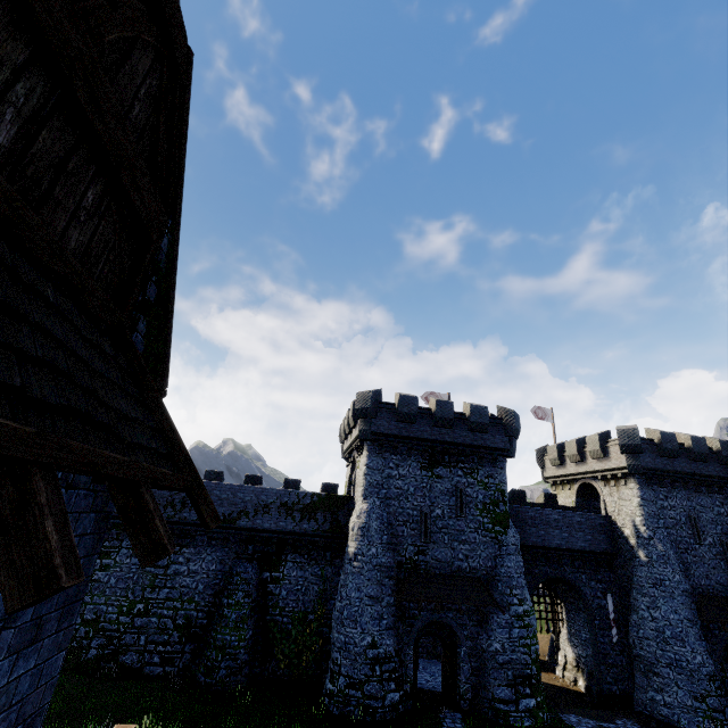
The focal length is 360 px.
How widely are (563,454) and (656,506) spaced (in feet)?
26.6

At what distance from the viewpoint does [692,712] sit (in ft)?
67.4

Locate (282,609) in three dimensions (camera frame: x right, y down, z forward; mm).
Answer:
(-5003, 15079, 22391)

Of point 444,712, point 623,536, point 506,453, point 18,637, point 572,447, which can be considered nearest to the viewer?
point 18,637

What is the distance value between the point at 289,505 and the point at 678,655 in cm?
2507

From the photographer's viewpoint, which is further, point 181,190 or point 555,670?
point 555,670

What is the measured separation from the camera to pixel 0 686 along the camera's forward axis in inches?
98.3

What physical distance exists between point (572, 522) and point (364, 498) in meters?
16.5

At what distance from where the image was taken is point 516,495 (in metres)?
31.6

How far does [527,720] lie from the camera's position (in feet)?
61.8

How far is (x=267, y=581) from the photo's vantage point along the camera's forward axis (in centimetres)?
2278

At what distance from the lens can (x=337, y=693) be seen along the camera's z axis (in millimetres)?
18453

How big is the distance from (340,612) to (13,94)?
23475mm

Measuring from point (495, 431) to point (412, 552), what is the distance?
31.8 ft

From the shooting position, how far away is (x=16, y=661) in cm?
262

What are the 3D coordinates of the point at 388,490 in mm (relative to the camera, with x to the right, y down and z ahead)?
(1548, 8030, 23047)

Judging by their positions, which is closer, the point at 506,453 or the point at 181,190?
the point at 181,190

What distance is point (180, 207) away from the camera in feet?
13.6

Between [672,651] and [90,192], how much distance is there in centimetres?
3366

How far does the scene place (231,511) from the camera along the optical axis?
23438 mm

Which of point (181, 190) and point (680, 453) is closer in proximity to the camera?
point (181, 190)

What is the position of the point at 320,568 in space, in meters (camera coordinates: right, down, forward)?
(-2.83, 13.18, 23.50)

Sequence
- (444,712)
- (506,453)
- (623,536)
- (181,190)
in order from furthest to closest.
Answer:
(623,536) → (506,453) → (444,712) → (181,190)
